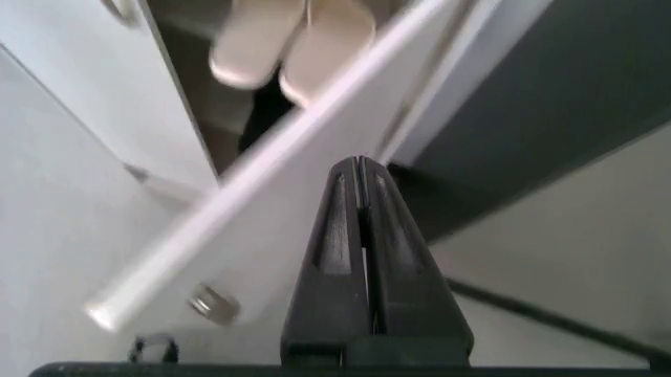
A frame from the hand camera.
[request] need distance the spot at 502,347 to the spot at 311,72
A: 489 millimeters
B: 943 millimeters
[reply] B
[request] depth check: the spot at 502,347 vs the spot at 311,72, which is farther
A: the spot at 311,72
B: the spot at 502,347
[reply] B
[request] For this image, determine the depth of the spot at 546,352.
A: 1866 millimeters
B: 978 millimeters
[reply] B
